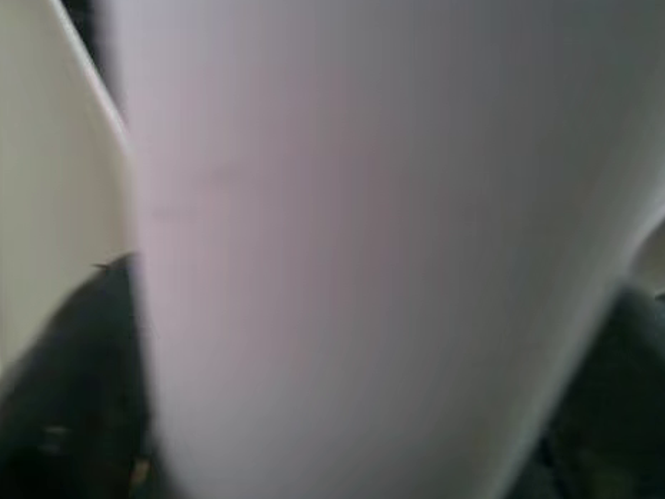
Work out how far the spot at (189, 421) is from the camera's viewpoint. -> 6.1 centimetres.
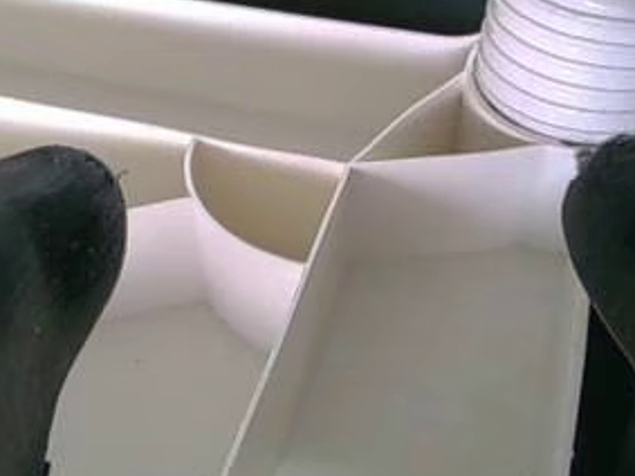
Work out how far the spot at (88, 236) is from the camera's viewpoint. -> 9.0 centimetres.
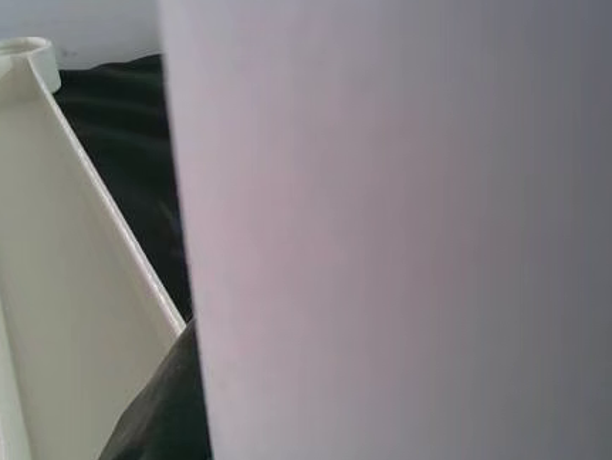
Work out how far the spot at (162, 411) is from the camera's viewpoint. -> 6.8 centimetres.
